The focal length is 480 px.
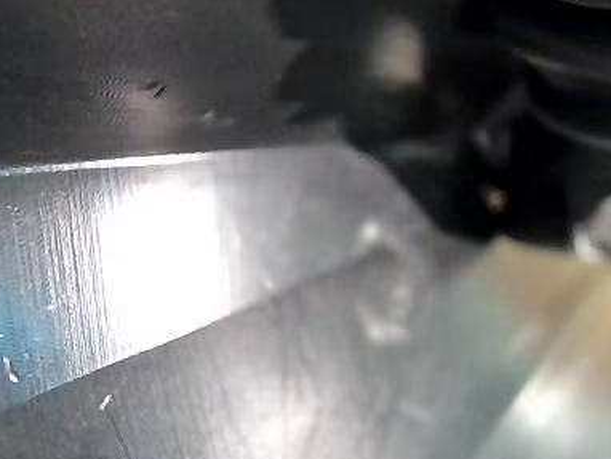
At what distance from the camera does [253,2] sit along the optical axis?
0.282 feet

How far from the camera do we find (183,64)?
0.352 feet

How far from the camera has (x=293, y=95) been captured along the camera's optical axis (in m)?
0.122

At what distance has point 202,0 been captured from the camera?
8.8 cm

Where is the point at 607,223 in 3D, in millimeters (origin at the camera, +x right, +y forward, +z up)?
(83, 136, 2)

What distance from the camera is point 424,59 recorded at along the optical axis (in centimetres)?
11.6

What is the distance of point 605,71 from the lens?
0.263 ft

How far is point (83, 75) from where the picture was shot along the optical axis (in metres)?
0.102

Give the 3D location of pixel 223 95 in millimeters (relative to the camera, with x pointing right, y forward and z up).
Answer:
(-19, 116, 31)

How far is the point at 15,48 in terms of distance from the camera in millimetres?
92

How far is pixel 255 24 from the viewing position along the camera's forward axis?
9.7cm
